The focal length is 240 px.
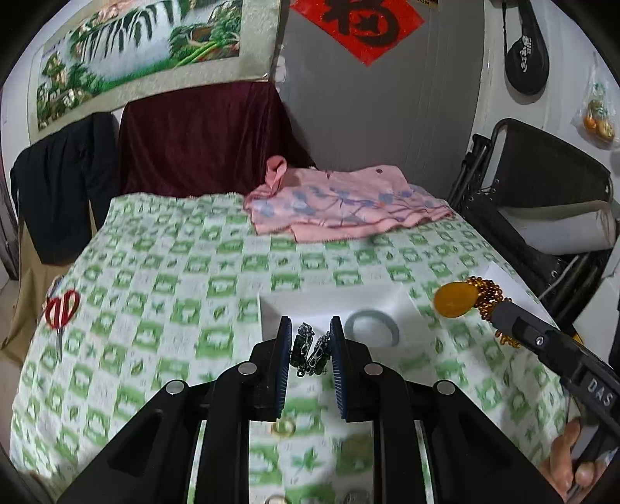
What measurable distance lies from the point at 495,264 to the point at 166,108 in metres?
0.79

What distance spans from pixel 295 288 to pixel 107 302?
0.987 feet

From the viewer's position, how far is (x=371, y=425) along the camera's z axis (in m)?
0.19

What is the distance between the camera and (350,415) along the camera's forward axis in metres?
0.07

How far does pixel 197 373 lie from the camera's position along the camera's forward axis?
0.715 ft

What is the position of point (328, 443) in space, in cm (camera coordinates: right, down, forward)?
(1.5, 16.8, 17.7)

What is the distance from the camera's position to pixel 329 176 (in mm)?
701

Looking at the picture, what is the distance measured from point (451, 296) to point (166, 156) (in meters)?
0.63

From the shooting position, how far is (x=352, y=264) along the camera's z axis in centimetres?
38.8

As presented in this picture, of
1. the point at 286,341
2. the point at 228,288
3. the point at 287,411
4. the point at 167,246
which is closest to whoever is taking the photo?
the point at 286,341

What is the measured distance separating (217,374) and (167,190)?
50.7 cm

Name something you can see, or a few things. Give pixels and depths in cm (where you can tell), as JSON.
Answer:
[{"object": "pale green bangle", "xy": [372, 330]}, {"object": "gold ring", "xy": [283, 427]}, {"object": "necklace", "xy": [455, 299]}, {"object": "open white box", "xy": [271, 310], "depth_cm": 28.2}, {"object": "pink garment", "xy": [341, 206], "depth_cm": 50.8}]

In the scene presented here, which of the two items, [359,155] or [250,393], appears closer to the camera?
[250,393]

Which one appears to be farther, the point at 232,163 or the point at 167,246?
the point at 232,163

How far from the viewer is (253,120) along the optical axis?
462 mm

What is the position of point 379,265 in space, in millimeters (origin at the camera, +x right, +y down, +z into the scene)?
(115, 3, 392)

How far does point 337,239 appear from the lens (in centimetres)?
43.2

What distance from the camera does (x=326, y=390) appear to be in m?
0.22
